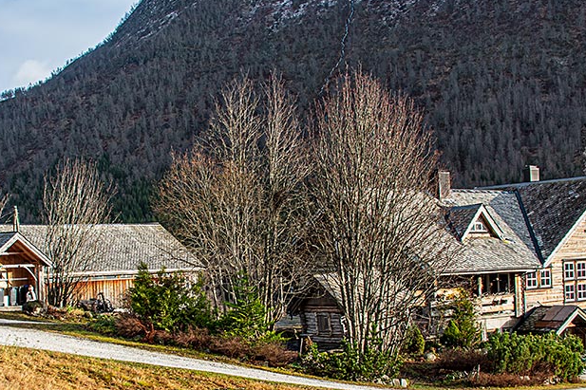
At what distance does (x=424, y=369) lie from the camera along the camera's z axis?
31066 millimetres

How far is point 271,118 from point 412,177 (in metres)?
9.38

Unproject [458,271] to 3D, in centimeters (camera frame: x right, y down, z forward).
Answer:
(852, 398, 3853)

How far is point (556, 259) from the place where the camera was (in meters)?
44.1

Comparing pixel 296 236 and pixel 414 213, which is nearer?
pixel 414 213

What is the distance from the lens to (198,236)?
38.0 meters

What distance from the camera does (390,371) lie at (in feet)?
89.3

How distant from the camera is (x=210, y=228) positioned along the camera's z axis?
36.2 meters

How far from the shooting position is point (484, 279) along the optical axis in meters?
41.0

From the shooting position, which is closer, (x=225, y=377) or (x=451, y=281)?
(x=225, y=377)

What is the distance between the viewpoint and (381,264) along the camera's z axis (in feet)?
94.7

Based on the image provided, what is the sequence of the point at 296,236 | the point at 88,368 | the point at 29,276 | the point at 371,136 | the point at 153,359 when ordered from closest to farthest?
the point at 88,368, the point at 153,359, the point at 371,136, the point at 296,236, the point at 29,276

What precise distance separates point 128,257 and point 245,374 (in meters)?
31.5

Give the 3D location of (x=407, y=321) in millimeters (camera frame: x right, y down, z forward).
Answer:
(4705, 5182, 30515)

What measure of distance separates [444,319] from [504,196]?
16.3 meters

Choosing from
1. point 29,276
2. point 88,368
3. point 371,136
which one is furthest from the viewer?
point 29,276

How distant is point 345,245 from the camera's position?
28985mm

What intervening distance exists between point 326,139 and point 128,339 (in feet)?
35.1

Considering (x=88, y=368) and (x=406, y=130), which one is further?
(x=406, y=130)

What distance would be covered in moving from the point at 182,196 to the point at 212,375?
20.9 meters

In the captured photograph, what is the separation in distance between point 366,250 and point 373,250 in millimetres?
295

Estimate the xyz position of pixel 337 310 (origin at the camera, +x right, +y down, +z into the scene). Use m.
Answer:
(2.28, 5.92, 38.01)

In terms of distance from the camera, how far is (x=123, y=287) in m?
50.5
